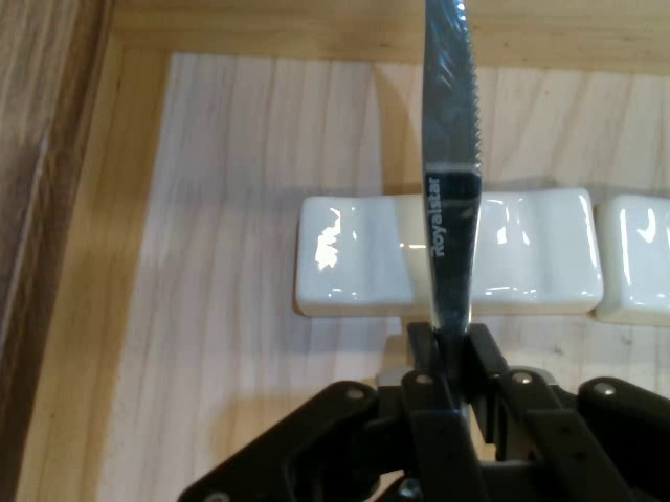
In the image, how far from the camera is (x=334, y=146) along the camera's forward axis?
258 mm

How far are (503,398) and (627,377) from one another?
11.7cm

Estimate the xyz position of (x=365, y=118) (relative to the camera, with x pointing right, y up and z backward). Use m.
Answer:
(0.012, 0.054, -0.260)

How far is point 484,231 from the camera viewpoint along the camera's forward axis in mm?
224

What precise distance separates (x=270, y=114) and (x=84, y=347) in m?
0.119

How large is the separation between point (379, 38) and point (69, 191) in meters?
0.141

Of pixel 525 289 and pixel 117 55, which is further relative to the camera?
pixel 117 55

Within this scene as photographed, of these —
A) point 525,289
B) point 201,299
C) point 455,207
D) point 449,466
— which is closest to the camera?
point 449,466

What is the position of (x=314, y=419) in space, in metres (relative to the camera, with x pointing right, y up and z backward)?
(-0.004, -0.033, -0.123)

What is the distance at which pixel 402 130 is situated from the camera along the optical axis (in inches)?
10.13

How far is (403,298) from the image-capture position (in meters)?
0.224

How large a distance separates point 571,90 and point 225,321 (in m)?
0.164

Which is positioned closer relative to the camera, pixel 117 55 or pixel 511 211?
pixel 511 211

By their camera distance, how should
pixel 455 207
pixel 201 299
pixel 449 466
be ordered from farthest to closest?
pixel 201 299, pixel 455 207, pixel 449 466

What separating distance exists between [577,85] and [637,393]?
0.515 ft

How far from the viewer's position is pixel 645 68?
9.71 inches

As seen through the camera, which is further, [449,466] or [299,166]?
[299,166]

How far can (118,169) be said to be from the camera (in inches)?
10.41

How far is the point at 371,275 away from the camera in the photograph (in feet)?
0.743

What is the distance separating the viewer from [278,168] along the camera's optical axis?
0.258 metres

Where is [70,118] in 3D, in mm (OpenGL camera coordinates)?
(-64, 32, -154)

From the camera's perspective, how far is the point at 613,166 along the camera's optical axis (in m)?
0.244

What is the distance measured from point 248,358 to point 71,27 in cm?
13.3
